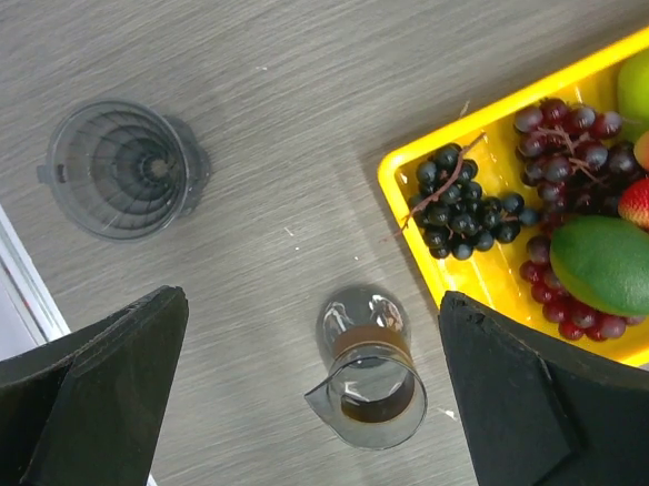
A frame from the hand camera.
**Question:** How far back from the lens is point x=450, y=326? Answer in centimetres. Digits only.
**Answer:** 13.6

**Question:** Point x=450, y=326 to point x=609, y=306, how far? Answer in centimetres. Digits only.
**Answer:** 23.9

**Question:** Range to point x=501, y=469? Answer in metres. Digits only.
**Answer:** 0.100

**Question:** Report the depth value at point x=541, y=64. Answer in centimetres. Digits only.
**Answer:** 37.0

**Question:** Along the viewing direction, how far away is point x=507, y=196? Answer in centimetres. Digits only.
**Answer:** 38.0

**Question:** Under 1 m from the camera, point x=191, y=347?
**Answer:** Yep

